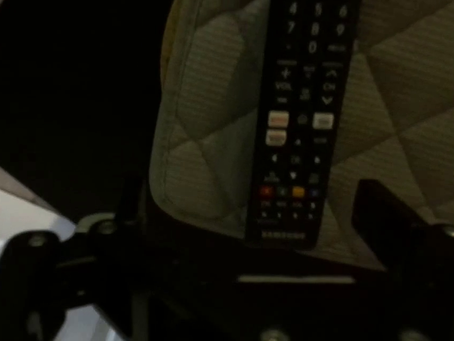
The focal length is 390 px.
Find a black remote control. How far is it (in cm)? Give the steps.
Pixel: (305, 101)
Endpoints: (260, 93), (341, 106)
Size in the image = sqrt((341 - 260)^2 + (106 - 93)^2) = 82 px
True size ≈ 4.2 cm
Distance from the camera = focal length * true size / size in the image = 390 * 4.2 / 82 = 20.0 cm
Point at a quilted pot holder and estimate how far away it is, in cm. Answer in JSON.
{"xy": [417, 63], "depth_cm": 21.2}
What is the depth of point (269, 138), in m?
0.208
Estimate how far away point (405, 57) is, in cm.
21.2
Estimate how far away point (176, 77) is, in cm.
22.5
